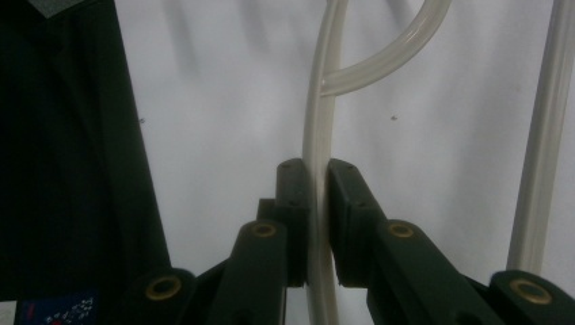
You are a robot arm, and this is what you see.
2.7 in: is the surface at column 377, row 46 farther than that from the camera? yes
What's farther from the viewpoint: the surface at column 475, row 164 or the surface at column 132, row 218? Tell me briefly. Probably the surface at column 132, row 218.
Give an estimate of the distance between the surface at column 26, row 156 and the surface at column 377, row 46. Give it in inches. Tell me briefly. That's roughly 10.5 in.
Depth-wise, the surface at column 26, row 156 or the surface at column 166, row 190: which comes first? Tell me briefly. The closer one is the surface at column 166, row 190.
what depth is the surface at column 213, row 49 at
Give it in inches. Tell me briefly. Looks like 6.9 in.
